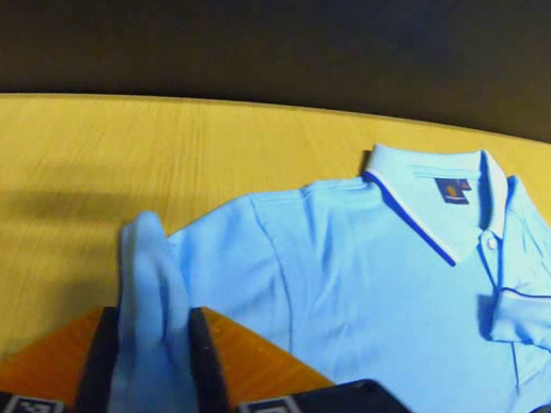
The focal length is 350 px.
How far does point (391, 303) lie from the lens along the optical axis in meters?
0.199

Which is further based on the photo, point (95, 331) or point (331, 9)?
point (331, 9)

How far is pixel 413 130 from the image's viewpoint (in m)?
0.332

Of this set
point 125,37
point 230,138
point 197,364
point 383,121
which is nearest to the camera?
point 197,364

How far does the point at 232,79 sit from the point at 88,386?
0.831ft

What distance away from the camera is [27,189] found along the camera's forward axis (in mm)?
171

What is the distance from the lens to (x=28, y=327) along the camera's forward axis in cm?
12.6

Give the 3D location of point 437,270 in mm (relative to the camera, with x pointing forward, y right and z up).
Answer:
(223, 120, -53)

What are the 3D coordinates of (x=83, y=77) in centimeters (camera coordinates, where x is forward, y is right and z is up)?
(21.9, -14.6, 11.6)

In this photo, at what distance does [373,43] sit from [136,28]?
0.603 ft

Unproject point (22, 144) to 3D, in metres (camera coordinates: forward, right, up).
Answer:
(0.190, -0.177, 0.048)

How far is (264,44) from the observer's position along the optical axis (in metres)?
0.227

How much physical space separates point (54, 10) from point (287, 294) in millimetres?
253

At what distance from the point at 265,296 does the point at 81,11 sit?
23.4cm

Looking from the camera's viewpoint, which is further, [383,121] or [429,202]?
[383,121]

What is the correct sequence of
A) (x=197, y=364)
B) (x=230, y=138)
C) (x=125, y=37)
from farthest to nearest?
1. (x=230, y=138)
2. (x=125, y=37)
3. (x=197, y=364)

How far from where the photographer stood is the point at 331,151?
275mm

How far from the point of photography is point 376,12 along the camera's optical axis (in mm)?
210

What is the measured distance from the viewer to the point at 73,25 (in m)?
0.172

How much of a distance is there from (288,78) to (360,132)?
8.7 centimetres

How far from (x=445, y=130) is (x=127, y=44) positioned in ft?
1.128

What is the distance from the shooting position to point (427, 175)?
276 millimetres

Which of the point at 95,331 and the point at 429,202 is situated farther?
the point at 429,202
